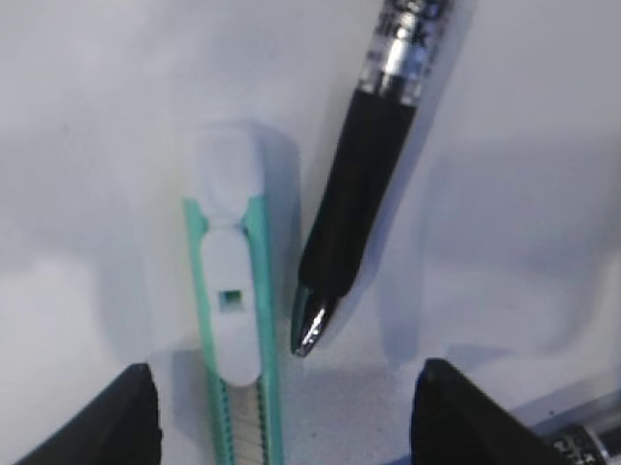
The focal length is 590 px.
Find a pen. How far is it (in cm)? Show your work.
Position in the image: (411, 25)
Edges: (333, 159), (389, 178)
Size in the image = √((389 − 333)² + (178 − 159)²) = 59 px
Actual size ≈ 1.1 cm
Distance = focal length × actual size / size in the image = 590 × 1.1 / 59 = 11.0 cm
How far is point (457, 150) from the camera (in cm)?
11.7
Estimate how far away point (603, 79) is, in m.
0.113
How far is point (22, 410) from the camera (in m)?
0.135
